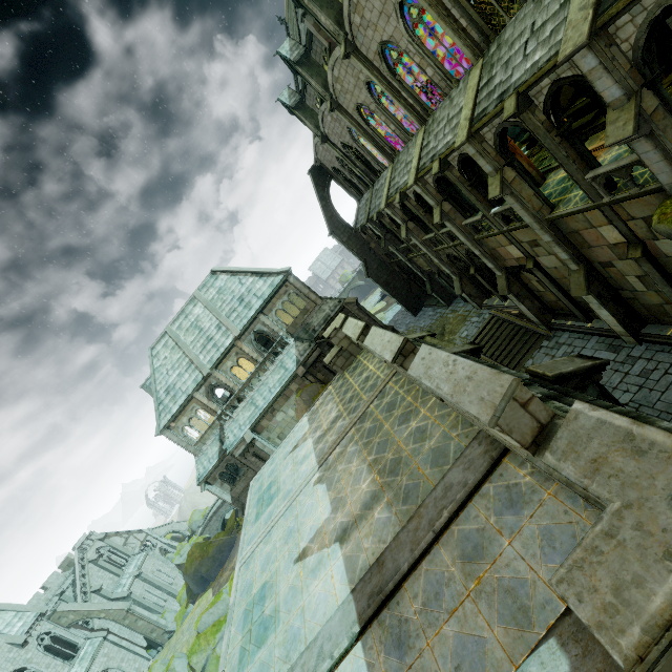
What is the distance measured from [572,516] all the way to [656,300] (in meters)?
17.0

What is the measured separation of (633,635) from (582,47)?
13.0 meters

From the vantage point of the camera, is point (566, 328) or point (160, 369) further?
point (160, 369)

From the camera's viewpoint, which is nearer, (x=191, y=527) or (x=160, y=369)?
(x=160, y=369)

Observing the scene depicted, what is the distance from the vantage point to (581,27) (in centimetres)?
912

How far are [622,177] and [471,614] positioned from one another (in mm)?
14485

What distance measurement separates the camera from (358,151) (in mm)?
31594

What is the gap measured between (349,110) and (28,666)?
5562 centimetres

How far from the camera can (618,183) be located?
13.0 meters

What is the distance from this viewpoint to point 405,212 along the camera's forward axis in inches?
1053

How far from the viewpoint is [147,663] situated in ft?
119

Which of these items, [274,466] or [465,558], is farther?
[274,466]

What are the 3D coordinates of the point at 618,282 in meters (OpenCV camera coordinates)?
(13.88, -2.60, 16.48)

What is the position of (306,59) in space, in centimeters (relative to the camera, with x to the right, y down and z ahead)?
(-216, -1996, 2423)

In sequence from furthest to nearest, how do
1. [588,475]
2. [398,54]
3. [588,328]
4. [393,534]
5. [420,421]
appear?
[588,328], [398,54], [420,421], [393,534], [588,475]

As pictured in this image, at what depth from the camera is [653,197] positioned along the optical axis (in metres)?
11.7

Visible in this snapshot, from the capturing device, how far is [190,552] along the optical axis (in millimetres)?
39250

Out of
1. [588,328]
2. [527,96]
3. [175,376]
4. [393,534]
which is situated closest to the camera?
[393,534]

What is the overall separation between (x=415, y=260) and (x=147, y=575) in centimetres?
5215

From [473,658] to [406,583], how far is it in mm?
1590

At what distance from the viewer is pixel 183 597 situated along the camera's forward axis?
4022 cm

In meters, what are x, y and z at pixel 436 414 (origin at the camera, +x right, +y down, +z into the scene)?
(2.36, 1.84, 7.91)

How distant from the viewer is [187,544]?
51969mm
